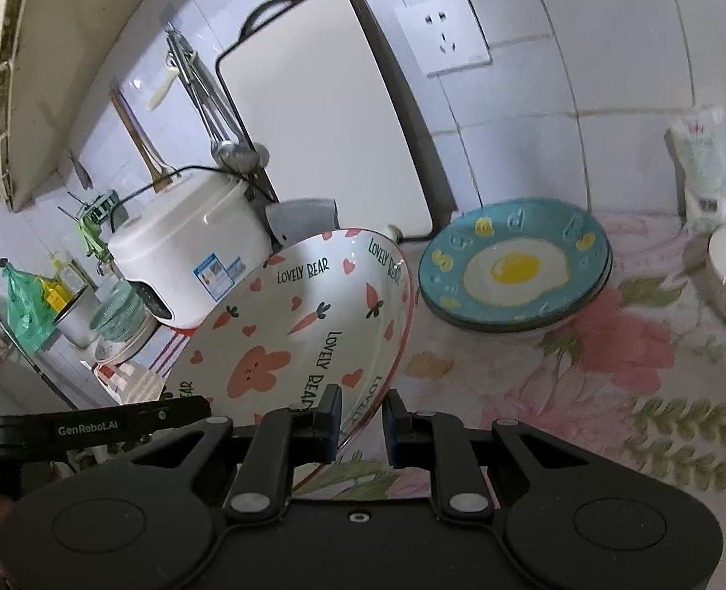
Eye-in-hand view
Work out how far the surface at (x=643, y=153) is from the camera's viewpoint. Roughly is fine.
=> 31 cm.
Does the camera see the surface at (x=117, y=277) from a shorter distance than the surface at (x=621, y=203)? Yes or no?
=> No.
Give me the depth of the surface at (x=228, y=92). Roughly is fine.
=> 51 cm.
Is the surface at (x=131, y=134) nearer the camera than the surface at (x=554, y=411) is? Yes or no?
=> No.
